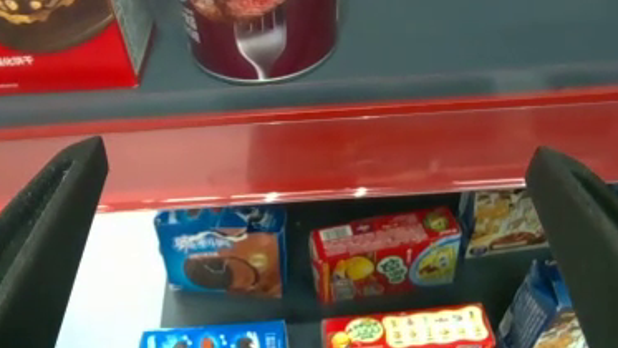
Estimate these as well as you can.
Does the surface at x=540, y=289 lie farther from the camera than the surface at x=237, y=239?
no
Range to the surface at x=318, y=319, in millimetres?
I'd estimate 525 mm.
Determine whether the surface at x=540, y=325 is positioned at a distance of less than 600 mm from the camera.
yes
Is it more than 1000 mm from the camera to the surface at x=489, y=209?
no
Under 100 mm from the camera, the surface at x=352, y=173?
no
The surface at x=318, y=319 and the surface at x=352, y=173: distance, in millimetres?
I'd say 325 mm.
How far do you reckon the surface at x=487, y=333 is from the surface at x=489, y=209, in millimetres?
About 113 mm.
